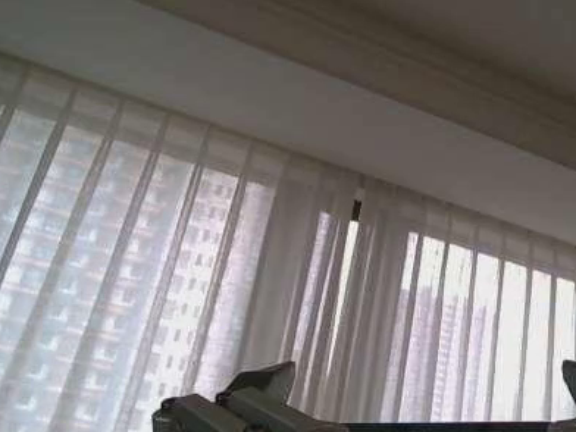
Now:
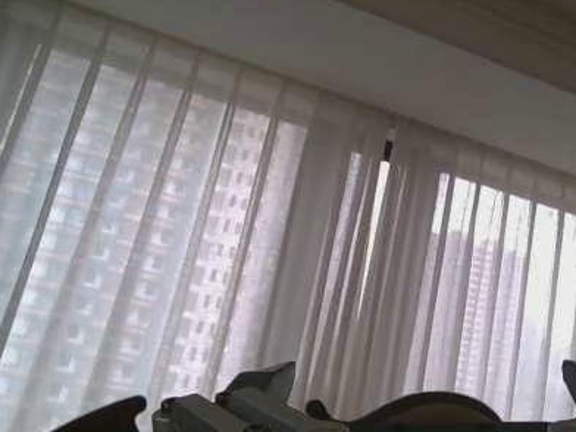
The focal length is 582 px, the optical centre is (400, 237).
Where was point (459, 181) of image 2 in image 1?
[427, 239]
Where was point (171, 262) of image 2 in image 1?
[133, 322]
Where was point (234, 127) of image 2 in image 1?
[201, 185]
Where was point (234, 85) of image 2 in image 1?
[202, 146]
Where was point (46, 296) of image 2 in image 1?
out of view
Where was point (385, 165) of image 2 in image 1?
[354, 224]
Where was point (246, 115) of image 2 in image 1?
[213, 174]
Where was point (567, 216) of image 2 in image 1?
[535, 273]
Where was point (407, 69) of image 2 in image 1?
[376, 130]
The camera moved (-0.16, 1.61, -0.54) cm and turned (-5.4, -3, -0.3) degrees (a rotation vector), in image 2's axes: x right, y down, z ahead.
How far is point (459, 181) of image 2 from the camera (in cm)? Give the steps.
Same point in image 1: (427, 239)
Lens distortion: small
Corrected for the turn = (427, 239) rotated by (5.4, 3, 0.3) degrees = (458, 184)
Parallax in y = 184 - 181 = 3 px, too small to triangulate
Depth by eye ≈ 294.6 cm
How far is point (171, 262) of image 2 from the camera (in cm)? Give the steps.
Same point in image 1: (133, 322)
Lens distortion: small
Corrected for the turn = (133, 322) rotated by (5.4, 3, 0.3) degrees = (171, 264)
Parallax in y = 264 - 262 = 2 px, too small to triangulate
Depth by eye ≈ 234.6 cm
